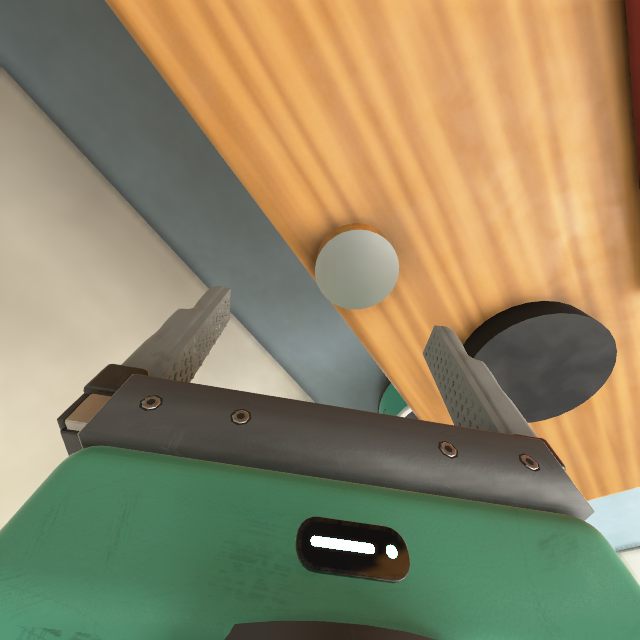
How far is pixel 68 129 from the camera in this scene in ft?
2.88

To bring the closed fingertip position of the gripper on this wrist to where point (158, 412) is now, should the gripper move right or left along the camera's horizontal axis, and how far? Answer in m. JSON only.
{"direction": "left", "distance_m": 0.042}

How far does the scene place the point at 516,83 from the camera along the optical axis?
0.20 m

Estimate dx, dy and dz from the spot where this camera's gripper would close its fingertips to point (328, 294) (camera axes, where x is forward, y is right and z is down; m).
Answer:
(0.096, 0.001, -0.024)

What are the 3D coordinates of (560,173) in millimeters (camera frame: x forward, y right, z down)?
(229, 185, -113)

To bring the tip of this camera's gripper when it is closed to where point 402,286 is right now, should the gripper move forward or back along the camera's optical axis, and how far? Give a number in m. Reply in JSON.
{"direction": "forward", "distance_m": 0.115}

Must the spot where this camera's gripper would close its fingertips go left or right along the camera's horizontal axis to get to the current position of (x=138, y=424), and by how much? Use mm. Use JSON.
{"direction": "left", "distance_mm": 45}

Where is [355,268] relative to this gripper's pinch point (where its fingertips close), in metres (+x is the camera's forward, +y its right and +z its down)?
(0.083, 0.023, -0.044)

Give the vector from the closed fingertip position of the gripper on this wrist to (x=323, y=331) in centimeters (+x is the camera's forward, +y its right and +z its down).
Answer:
(101.0, 0.8, 4.4)

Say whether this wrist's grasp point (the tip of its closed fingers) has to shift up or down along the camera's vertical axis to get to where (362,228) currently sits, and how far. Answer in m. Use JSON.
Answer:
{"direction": "up", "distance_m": 0.074}

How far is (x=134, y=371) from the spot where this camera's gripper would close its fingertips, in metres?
0.10

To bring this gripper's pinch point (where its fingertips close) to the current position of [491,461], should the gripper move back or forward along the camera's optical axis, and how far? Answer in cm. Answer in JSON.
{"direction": "back", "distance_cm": 9.3}

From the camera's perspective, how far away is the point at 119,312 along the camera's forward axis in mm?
738

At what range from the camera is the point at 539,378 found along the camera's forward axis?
0.964 feet

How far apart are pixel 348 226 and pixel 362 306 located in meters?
0.07

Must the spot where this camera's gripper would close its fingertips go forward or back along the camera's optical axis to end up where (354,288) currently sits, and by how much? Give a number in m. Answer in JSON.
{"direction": "forward", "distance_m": 0.092}

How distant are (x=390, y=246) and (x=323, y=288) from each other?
6.5 cm

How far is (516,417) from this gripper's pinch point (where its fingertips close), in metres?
0.09

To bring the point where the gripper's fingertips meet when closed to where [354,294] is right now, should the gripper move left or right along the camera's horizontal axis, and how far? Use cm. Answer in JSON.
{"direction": "right", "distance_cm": 2.4}

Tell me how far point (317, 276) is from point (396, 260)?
0.07m
